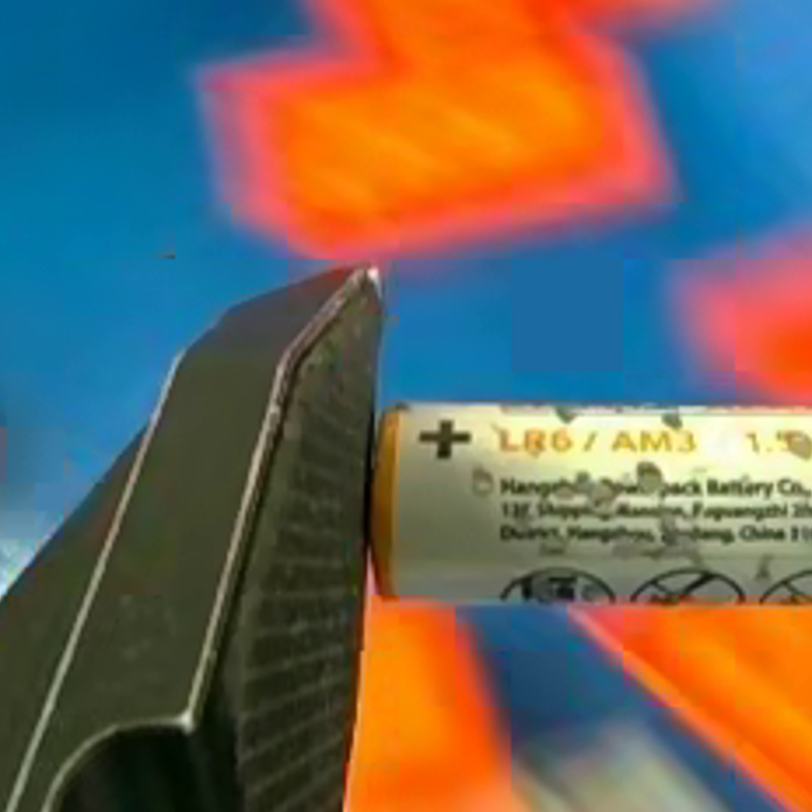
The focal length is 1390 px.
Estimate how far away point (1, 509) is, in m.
0.21
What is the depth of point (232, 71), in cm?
23.9
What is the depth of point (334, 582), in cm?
8.0
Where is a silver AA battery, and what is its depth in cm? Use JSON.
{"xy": [722, 498], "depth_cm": 9.2}
